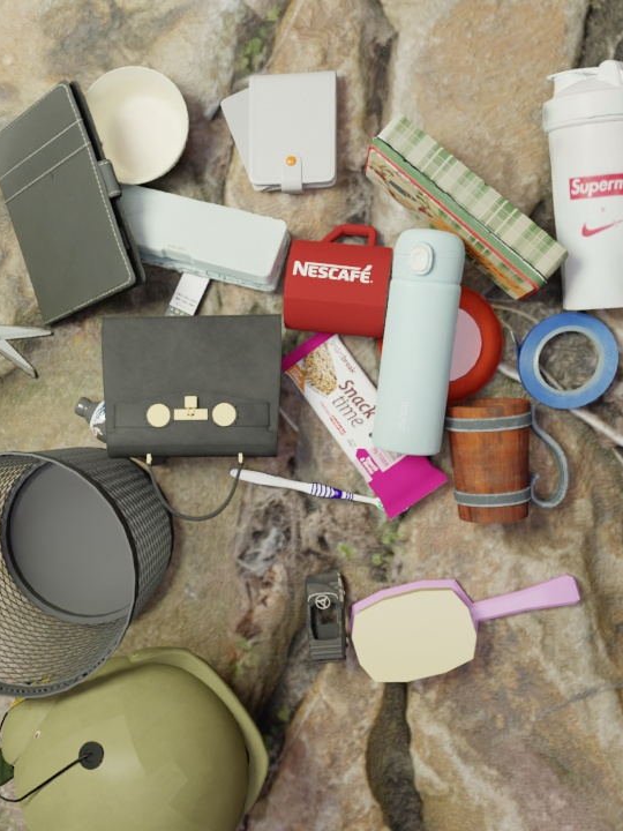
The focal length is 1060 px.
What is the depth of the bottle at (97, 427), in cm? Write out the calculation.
Opposite edges: (77, 400), (151, 466)
True size ~ 10.3 cm
Apparent size = sqrt((151 - 77)**2 + (466 - 400)**2) = 99 px
Distance = focal length * true size / apparent size = 1060 * 10.3 / 99 = 110.3 cm
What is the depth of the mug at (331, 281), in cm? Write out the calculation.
Opposite edges: (344, 223), (344, 335)
True size ~ 11.0 cm
Apparent size = 335 - 223 = 112 px
Distance = focal length * true size / apparent size = 1060 * 11.0 / 112 = 104.1 cm
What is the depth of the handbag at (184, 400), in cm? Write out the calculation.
Opposite edges: (89, 409), (279, 408)
True size ~ 18.6 cm
Apparent size = sqrt((279 - 89)**2 + (409 - 408)**2) = 190 px
Distance = focal length * true size / apparent size = 1060 * 18.6 / 190 = 103.8 cm
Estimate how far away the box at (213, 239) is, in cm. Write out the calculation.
Opposite edges: (116, 202), (289, 243)
True size ~ 18.0 cm
Apparent size = sqrt((289 - 116)**2 + (243 - 202)**2) = 178 px
Distance = focal length * true size / apparent size = 1060 * 18.0 / 178 = 107.2 cm
